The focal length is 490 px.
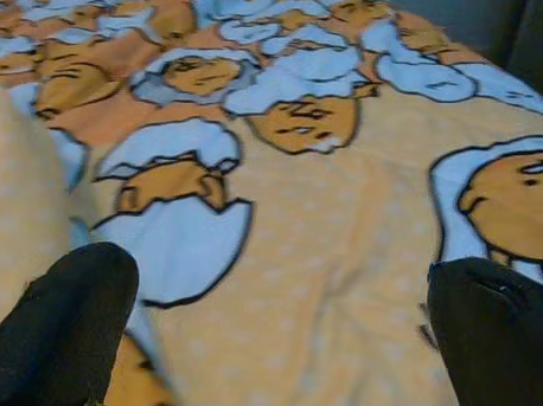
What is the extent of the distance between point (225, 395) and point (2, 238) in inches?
6.42

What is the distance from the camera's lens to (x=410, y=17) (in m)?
0.817

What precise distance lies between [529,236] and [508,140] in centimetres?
13.6

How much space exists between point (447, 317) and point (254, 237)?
0.285 m

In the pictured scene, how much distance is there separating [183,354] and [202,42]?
0.588 meters

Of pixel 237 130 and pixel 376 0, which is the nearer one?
pixel 237 130

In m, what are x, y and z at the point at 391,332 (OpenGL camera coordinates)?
(0.076, -0.082, -0.303)

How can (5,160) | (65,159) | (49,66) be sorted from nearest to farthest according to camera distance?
(5,160) < (65,159) < (49,66)

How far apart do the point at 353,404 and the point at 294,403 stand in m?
0.034

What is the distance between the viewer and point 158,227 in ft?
1.251

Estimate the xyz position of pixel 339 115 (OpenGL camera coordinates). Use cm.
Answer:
(7.2, 9.2, -52.3)

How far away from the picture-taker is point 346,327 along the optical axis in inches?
12.00

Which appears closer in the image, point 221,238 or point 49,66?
point 221,238

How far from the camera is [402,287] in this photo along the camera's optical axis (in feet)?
1.080

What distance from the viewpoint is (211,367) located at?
280mm

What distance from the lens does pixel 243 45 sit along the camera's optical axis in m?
0.736

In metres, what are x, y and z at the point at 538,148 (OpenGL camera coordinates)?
(0.245, 0.049, -0.458)

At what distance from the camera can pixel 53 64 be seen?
690mm

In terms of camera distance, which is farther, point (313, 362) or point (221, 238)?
point (221, 238)

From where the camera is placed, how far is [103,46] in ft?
2.254

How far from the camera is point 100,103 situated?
0.567 m

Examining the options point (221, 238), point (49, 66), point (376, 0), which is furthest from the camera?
point (376, 0)

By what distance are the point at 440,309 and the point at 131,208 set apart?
0.338 metres
